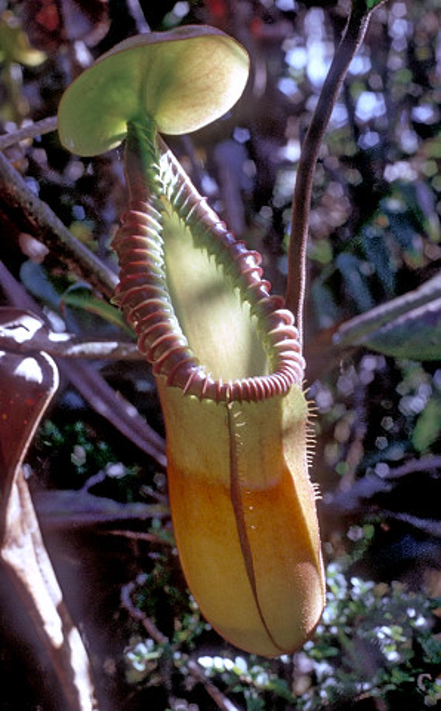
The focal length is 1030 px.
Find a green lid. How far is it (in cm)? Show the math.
Location: (153, 86)
Edges: (58, 123), (246, 52)
Size in pixels = √((246 − 58)² + (123 − 52)²) = 201 px
Actual size ≈ 7.5 cm
Depth = focal length × actual size / size in pixels = 1030 × 7.5 / 201 = 38.4 cm
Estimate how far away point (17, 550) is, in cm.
42.6
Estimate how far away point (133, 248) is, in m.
0.374
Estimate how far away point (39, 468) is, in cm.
53.9
